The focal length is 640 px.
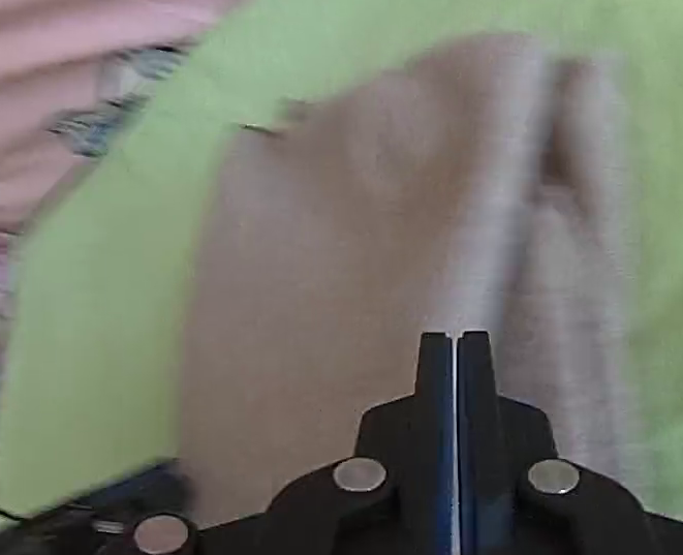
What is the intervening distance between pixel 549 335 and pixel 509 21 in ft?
0.493

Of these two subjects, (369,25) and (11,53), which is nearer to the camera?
(369,25)

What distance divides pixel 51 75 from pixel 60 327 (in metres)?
0.245

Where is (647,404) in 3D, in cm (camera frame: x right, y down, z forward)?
(8.9, 4.0, 17.2)

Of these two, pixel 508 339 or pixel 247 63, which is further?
pixel 247 63

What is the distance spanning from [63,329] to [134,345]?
0.593 feet

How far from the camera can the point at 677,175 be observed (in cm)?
18.1

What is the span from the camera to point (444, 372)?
4.21 inches

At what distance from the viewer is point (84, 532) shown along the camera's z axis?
22.7cm

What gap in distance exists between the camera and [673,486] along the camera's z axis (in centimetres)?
15.8

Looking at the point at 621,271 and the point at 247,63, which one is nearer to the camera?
the point at 621,271

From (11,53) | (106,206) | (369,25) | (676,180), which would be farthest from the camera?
(106,206)

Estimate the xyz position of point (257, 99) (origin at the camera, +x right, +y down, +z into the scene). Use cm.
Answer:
(-5.8, -11.7, 41.5)

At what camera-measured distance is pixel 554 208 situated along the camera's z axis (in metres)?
0.193

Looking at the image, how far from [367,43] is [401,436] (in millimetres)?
286

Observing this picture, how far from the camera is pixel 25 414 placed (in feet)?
2.161

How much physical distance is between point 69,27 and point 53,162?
0.217 metres

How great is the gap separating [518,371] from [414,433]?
0.092 metres

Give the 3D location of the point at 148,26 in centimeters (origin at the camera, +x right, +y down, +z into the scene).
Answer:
(-16.0, -19.2, 46.3)

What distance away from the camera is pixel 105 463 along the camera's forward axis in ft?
1.524

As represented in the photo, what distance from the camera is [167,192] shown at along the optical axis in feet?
1.582

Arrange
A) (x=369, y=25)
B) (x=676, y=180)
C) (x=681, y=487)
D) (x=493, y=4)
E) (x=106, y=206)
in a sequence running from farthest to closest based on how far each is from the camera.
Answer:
1. (x=106, y=206)
2. (x=369, y=25)
3. (x=493, y=4)
4. (x=676, y=180)
5. (x=681, y=487)

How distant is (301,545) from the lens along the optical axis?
0.070 meters
